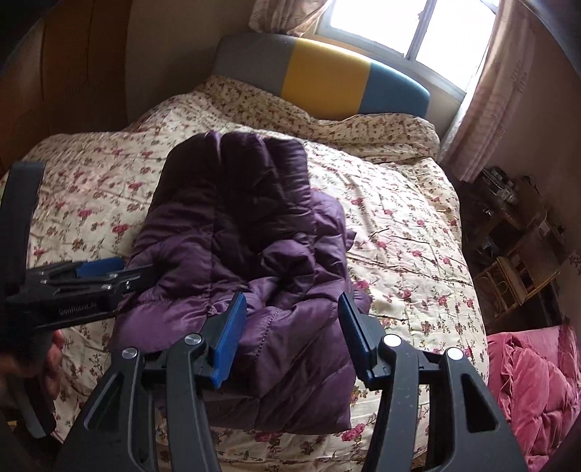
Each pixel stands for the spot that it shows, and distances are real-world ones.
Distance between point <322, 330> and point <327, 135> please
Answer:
roughly 98 centimeters
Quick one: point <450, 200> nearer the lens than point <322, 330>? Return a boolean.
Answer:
false
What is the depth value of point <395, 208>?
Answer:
roughly 51 centimeters
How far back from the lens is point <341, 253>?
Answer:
roughly 23 centimeters
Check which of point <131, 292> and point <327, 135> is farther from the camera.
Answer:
point <327, 135>
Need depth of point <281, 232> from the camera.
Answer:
roughly 19 centimeters
